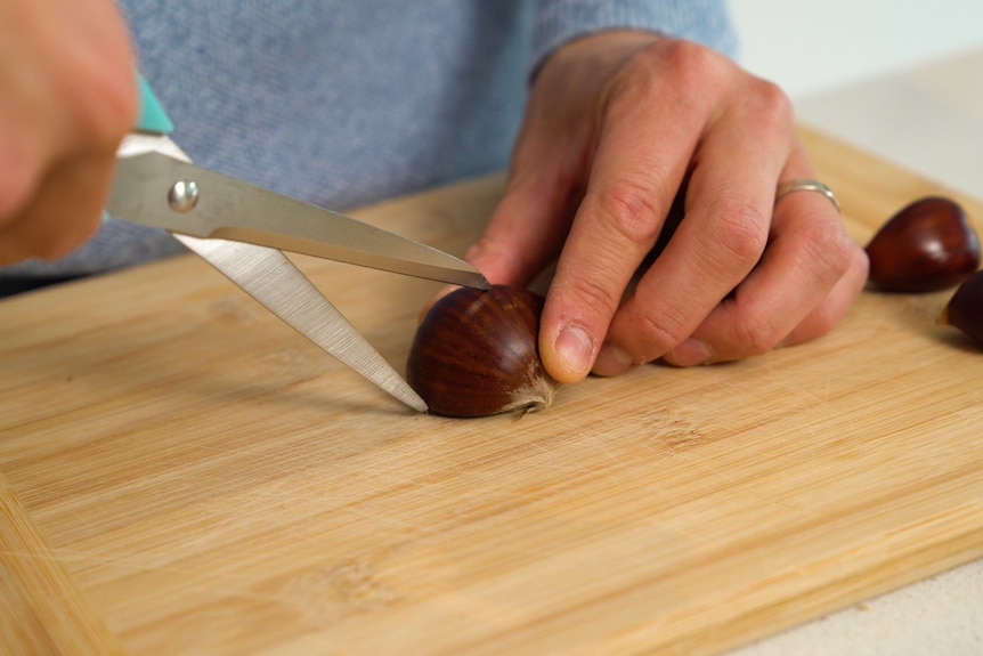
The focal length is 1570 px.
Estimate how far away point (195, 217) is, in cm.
37.8
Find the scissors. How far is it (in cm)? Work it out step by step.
Position in the image: (263, 236)
Opposite edges: (116, 154), (424, 404)
Size in the image = sqrt((424 - 116)^2 + (404 - 154)^2) = 397 px
Real size ≈ 9.7 cm
Distance from the camera = focal length * real size / size in the image = 1570 * 9.7 / 397 = 38.4 cm
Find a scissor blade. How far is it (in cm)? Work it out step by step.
Position in the image: (268, 221)
Opposite edges: (114, 180), (484, 276)
Size in the image = sqrt((484 - 114)^2 + (276 - 180)^2) = 382 px
Real size ≈ 9.2 cm
Distance from the camera = focal length * real size / size in the image = 1570 * 9.2 / 382 = 37.8 cm
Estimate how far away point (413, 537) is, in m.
0.368
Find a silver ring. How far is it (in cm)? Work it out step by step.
Position in the image: (805, 188)
Opposite edges: (778, 186), (835, 195)
Size in the image = sqrt((835 - 778)^2 + (195 - 186)^2) = 58 px
Real size ≈ 1.7 cm
Distance from the camera = focal length * real size / size in the image = 1570 * 1.7 / 58 = 46.0 cm
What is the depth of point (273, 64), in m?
0.542
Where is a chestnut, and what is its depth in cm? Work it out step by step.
Position in the image: (480, 354)
Opposite edges: (406, 374), (537, 338)
Size in the image = sqrt((537 - 406)^2 + (374 - 338)^2) = 136 px
Real size ≈ 3.5 cm
Distance from the camera = focal length * real size / size in the image = 1570 * 3.5 / 136 = 40.4 cm
